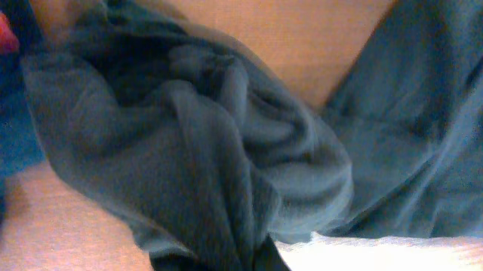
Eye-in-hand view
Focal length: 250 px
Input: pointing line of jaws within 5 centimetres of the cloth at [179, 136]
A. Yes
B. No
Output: A
